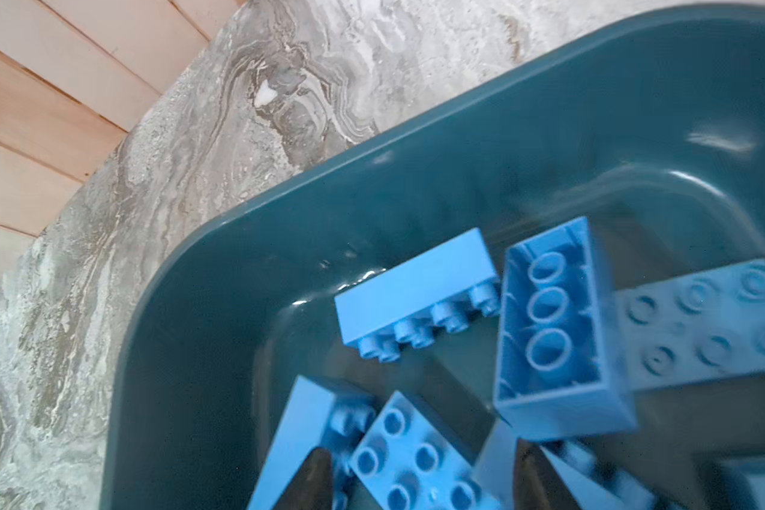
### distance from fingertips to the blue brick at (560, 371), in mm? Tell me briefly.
Looks like 47 mm.

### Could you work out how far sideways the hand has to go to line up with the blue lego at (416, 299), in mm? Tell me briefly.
About 2 mm to the right, I think.

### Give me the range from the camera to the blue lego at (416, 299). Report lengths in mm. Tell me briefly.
About 150 mm.

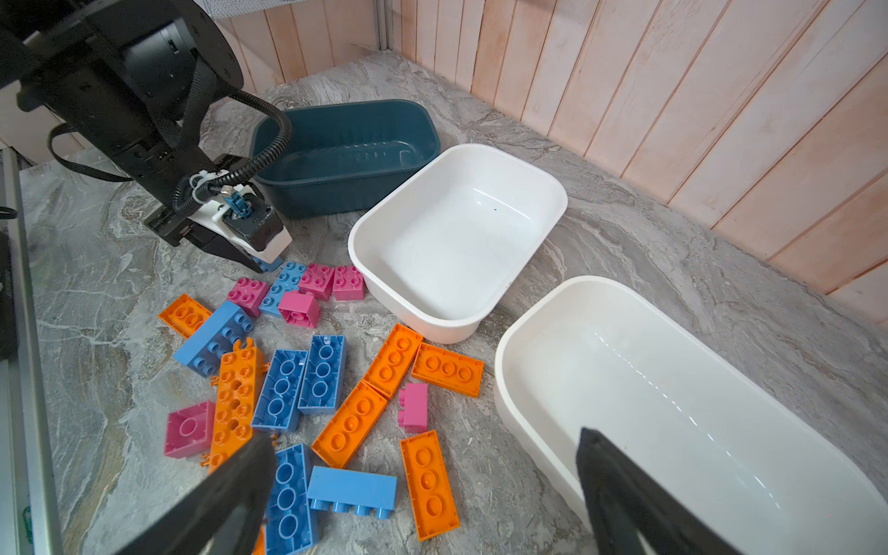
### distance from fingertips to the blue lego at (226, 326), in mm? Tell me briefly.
Looks like 280 mm.

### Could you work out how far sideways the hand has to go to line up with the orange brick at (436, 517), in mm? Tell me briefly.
About 12 mm to the right, I think.

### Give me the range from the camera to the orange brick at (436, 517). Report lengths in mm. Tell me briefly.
About 231 mm.

